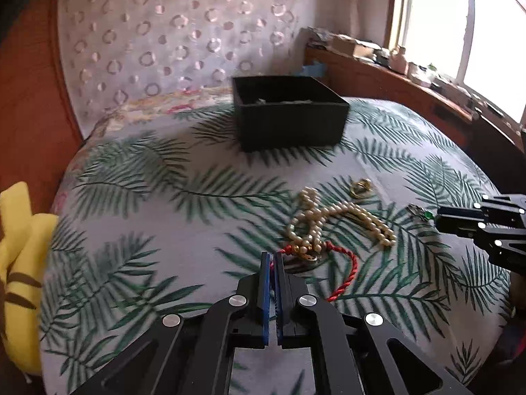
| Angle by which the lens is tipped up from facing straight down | 44 deg |
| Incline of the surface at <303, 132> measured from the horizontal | 89 deg |
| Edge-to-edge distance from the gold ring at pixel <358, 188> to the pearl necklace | 1.5cm |
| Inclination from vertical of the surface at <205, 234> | 90 deg |
